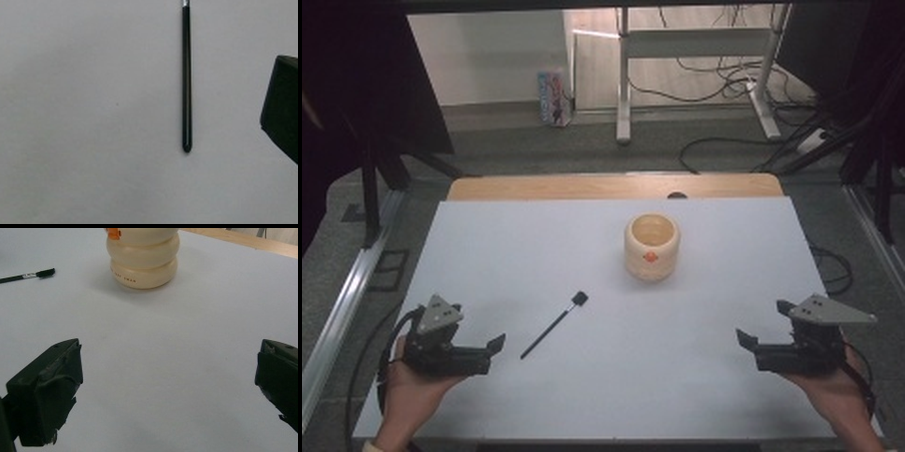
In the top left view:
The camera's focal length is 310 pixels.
How far from the black brush @ (186, 59) is point (87, 24)?
=> 7.7 centimetres
What distance is there between point (157, 101) and point (180, 179)?
=> 5.1 centimetres
How far does point (180, 179) lie from the point of view of this shot?
=> 18.4 centimetres
